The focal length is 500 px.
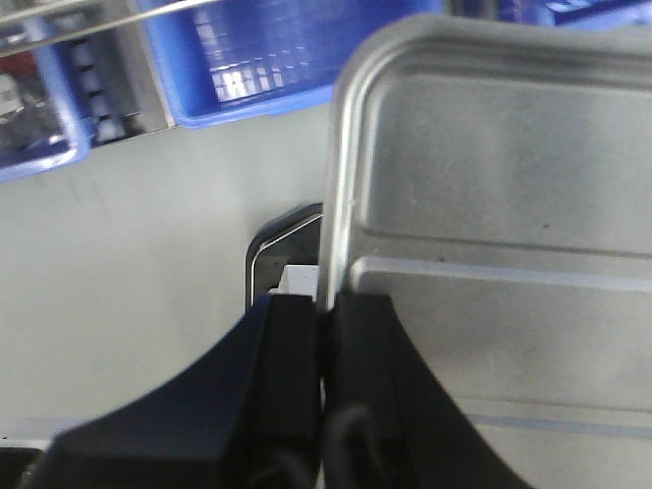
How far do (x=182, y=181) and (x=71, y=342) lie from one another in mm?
480

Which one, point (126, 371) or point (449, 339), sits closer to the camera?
point (449, 339)

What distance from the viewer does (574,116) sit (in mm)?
119

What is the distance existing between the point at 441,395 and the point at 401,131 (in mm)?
64

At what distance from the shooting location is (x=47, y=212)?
44.84 inches

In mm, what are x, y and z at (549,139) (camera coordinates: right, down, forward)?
(57, -20, 123)

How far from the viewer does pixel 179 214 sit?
0.97 meters

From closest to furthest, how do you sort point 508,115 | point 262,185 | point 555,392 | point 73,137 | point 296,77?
point 508,115 → point 555,392 → point 73,137 → point 296,77 → point 262,185

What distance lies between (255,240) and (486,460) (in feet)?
2.89

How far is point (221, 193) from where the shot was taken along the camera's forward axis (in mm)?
959

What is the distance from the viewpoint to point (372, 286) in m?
0.13

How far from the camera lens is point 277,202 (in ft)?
3.19

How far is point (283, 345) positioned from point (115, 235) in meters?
0.98

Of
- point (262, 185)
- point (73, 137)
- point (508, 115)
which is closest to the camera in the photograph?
point (508, 115)

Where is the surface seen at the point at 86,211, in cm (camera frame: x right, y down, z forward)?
(-47.5, -2.3, 104.6)

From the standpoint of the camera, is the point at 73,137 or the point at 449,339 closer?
the point at 449,339

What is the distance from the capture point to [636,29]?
108 mm

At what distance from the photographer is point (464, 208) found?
0.441 ft

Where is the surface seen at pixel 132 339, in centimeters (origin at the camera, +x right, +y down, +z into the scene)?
(-37.4, 24.2, 103.6)

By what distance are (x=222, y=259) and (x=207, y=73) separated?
1.356ft

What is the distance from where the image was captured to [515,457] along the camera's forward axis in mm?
152

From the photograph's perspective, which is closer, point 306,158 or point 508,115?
point 508,115

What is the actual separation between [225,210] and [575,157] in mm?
869
